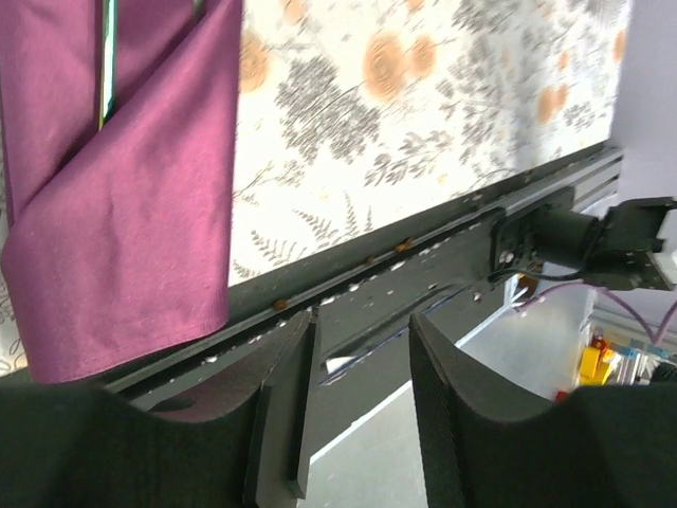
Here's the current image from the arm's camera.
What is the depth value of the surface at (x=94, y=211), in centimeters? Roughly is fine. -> 18 cm
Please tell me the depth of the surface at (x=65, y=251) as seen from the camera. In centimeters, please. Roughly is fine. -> 18 cm
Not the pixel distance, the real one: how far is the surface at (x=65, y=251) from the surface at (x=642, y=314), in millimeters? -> 833 mm
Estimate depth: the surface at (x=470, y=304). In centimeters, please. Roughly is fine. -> 45 cm
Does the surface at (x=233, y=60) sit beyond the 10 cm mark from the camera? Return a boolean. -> true
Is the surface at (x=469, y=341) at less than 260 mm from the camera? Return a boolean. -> false
